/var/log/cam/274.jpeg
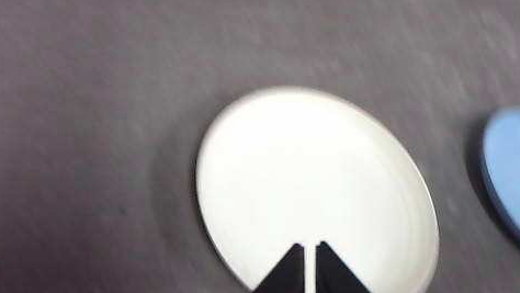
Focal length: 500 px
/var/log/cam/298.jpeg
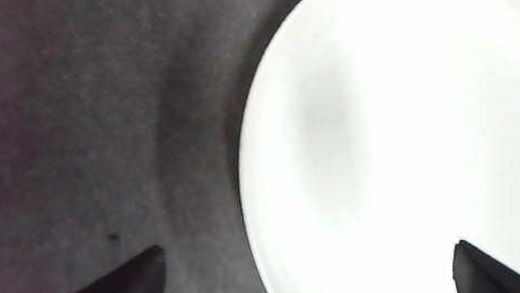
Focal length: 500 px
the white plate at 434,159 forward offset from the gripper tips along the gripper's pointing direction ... 11cm.
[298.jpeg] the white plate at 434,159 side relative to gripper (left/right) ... Right.
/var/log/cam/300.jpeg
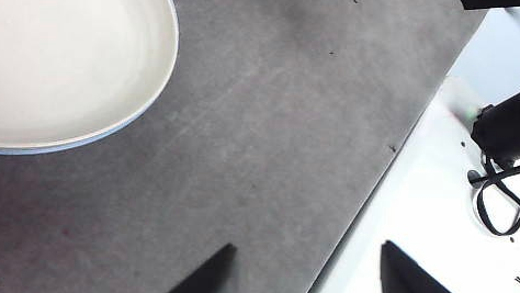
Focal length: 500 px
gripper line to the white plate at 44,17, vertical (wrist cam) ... Up by 3cm.
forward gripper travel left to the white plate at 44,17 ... 22cm.
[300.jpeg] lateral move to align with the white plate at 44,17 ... Left by 17cm.
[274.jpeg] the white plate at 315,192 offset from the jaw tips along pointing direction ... 26cm.
